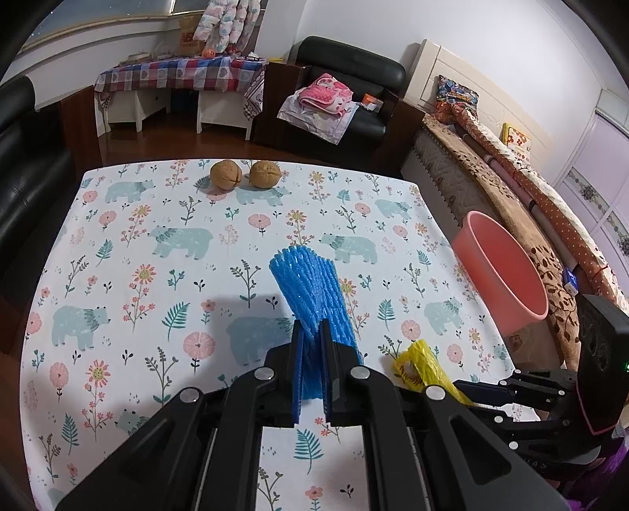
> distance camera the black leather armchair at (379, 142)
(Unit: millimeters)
Close to 1236 millimetres.
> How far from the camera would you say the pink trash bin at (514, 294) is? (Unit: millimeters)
It's roughly 363 millimetres from the lens.
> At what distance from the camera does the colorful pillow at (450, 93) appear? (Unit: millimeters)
It's about 1248 millimetres away.
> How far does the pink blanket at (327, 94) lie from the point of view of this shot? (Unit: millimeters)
Its depth is about 1075 millimetres.
